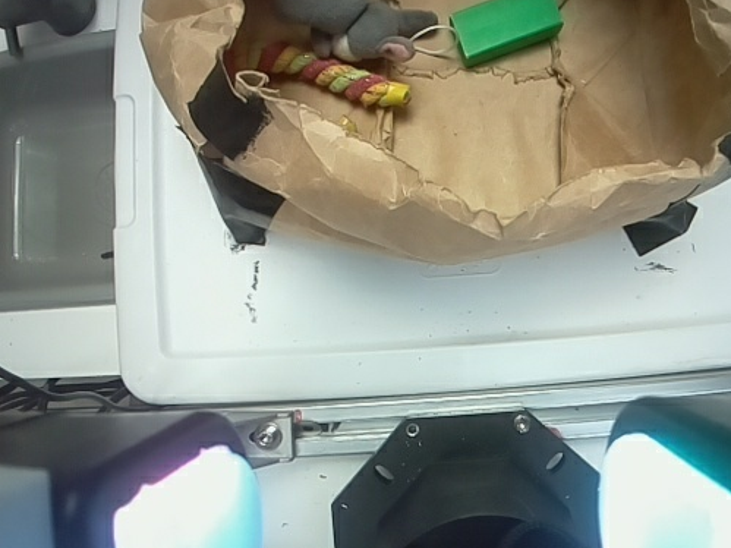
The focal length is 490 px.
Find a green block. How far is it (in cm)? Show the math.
Location: (519, 19)
Edge pixels: (459, 41), (557, 6)
Size in pixels = √((557 − 459)² + (41 − 6)²) = 104 px
Real size ≈ 6.1 cm
Depth = focal length × real size ÷ size in pixels = 490 × 6.1 ÷ 104 = 28.7 cm
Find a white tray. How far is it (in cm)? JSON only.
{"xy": [289, 320], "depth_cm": 27.6}
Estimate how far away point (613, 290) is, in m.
0.277
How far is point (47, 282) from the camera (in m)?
0.282
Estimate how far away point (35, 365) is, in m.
0.276
